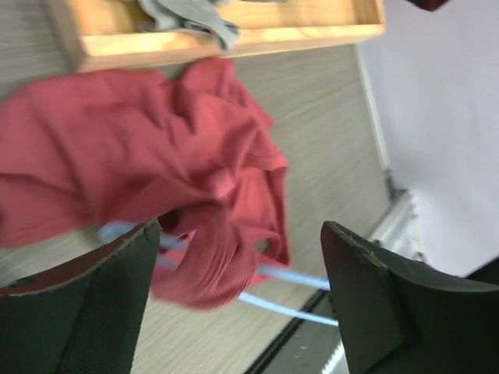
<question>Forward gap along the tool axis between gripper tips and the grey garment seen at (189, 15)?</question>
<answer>22.6cm</answer>
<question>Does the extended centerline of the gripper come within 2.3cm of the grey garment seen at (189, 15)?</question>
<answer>no</answer>
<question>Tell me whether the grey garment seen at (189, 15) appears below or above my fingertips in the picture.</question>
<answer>above</answer>
